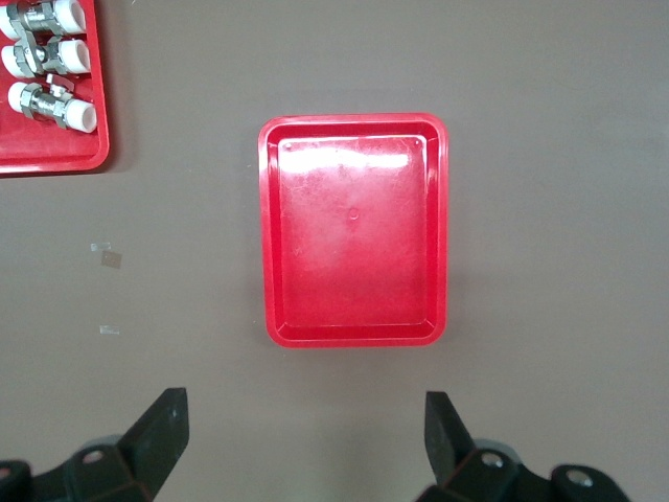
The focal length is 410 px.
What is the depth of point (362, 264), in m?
0.610
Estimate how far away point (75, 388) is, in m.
0.645
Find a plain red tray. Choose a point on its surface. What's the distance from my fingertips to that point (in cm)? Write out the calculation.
Where the fingertips would meet: at (310, 400), depth ≈ 16.4 cm
Plain red tray: at (353, 185), depth ≈ 59.5 cm
Ahead = object depth − fingertip depth = 59.5 − 16.4 = 43.1 cm
Right of the fingertips ≈ 3.5 cm
Down from the fingertips ≈ -15.8 cm
Distance = √(ahead² + right² + down²) = √(43.1² + 3.5² + (-15.8)²) = 46.0 cm
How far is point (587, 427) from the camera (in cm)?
63.8
